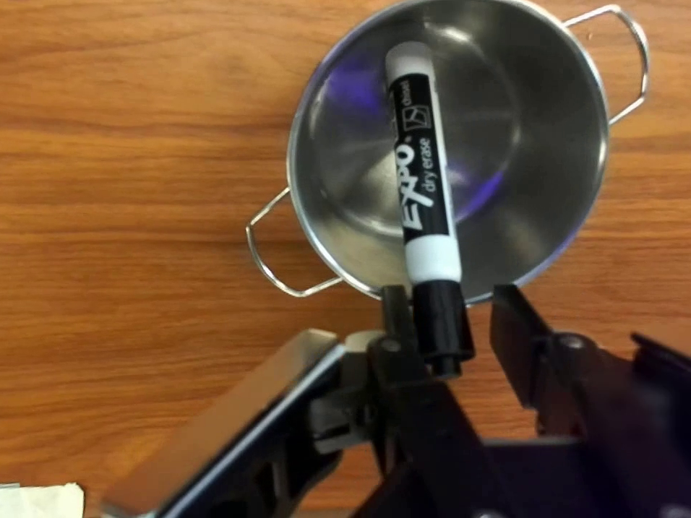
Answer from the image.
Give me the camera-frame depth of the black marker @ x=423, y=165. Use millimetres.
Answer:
Roughly 160 millimetres.
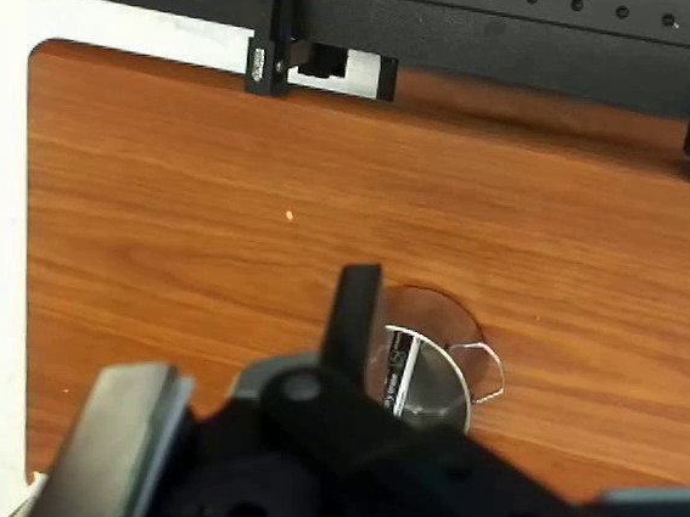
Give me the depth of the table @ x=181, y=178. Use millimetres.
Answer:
Roughly 588 millimetres.
